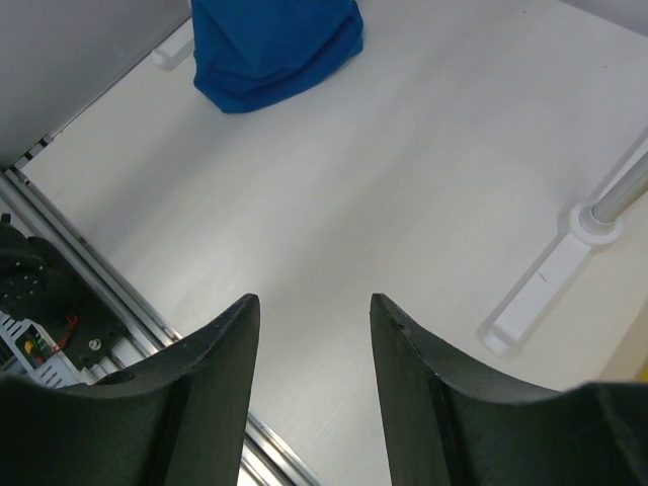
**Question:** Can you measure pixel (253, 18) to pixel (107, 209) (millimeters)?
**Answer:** 320 millimeters.

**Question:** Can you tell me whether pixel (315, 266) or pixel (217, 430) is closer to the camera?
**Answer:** Pixel (217, 430).

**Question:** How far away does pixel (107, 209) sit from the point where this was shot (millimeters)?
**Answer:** 550 millimeters.

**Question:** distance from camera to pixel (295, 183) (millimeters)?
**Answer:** 525 millimeters.

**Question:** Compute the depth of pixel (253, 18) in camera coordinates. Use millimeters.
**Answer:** 484 millimeters.

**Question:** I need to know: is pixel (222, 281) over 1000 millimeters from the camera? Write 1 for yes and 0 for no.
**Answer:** 0

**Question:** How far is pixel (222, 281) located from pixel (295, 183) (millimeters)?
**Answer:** 158 millimeters.

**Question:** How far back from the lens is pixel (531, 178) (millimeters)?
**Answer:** 486 millimeters.

